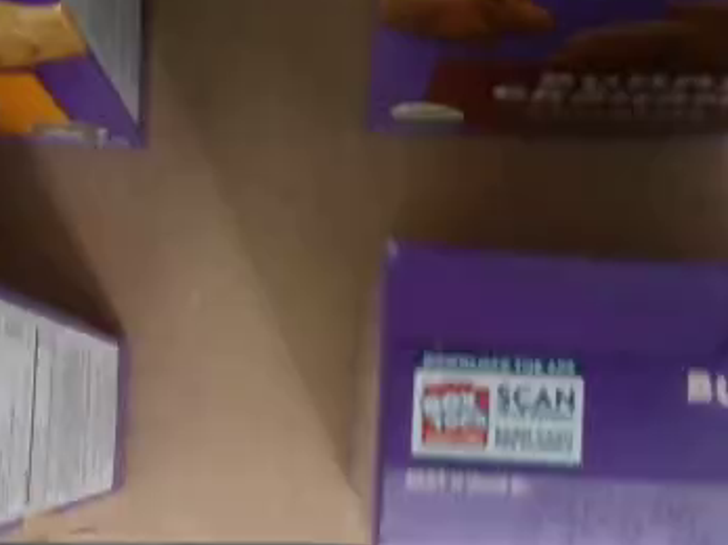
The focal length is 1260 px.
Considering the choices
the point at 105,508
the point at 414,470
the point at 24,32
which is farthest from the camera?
the point at 105,508

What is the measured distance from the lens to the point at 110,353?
13.87 inches

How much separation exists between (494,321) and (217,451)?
0.210 meters

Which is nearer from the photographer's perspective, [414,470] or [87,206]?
[414,470]

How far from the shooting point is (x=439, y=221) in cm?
39.0

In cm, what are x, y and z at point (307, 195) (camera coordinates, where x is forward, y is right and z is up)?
(39.0, -1.7, 2.4)

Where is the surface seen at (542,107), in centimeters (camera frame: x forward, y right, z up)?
(36.0, 5.0, 4.6)

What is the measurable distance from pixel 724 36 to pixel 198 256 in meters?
0.166

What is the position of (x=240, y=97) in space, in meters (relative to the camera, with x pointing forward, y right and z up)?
(0.392, -0.038, 0.054)

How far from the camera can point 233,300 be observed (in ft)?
1.266

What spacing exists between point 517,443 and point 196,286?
0.215 metres

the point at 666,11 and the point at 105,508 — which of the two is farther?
the point at 105,508

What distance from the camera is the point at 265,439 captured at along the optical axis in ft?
1.256

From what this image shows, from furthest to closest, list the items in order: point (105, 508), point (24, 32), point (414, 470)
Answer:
point (105, 508) → point (24, 32) → point (414, 470)

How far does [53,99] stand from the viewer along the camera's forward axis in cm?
33.2

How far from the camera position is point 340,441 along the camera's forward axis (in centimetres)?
38.4

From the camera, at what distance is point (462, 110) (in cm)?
36.1

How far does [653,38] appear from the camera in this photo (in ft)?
0.992

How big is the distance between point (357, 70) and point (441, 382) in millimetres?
223

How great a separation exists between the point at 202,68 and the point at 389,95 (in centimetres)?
7.3

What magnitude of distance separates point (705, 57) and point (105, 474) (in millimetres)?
192

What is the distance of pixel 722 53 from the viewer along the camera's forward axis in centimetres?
31.4

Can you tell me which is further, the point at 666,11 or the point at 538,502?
the point at 666,11
